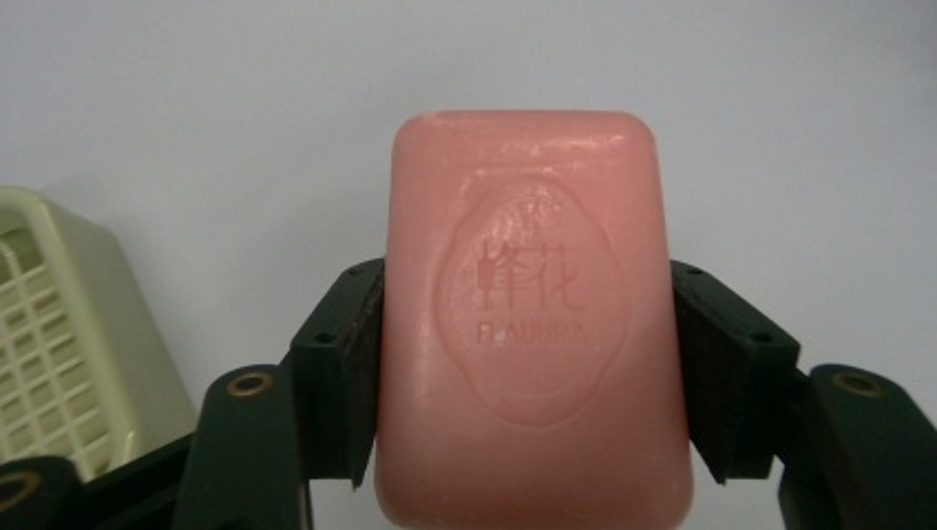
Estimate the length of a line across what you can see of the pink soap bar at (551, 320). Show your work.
Actual size ≈ 4.9 cm
Opposite edges: (385, 320), (672, 320)
Size in the image = 672 - 385 = 287 px
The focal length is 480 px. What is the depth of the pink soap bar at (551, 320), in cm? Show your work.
Depth = focal length · actual size / size in the image = 480 · 4.9 / 287 = 8.2 cm
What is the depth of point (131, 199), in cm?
19.3
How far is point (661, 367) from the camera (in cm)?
7.9
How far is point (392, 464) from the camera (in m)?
0.077
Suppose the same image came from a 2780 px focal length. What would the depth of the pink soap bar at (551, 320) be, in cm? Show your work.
Depth = focal length · actual size / size in the image = 2780 · 4.9 / 287 = 47.5 cm
